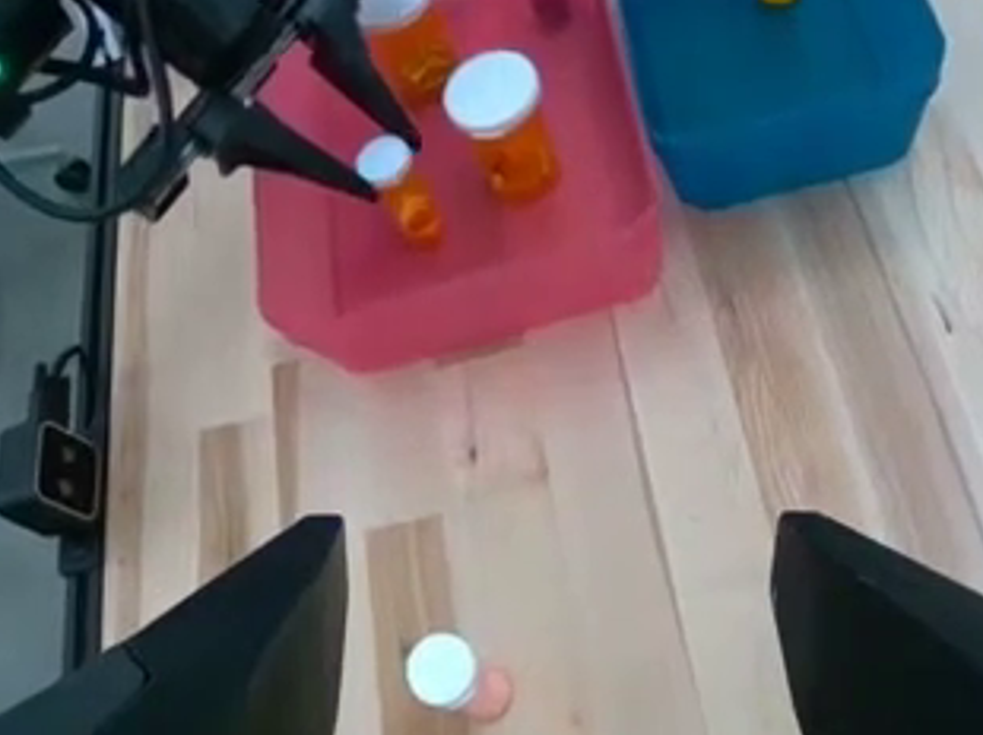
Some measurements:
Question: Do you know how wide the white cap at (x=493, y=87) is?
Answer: That'd be about 4.5cm.

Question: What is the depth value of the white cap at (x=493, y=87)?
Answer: Its depth is about 48.4cm.

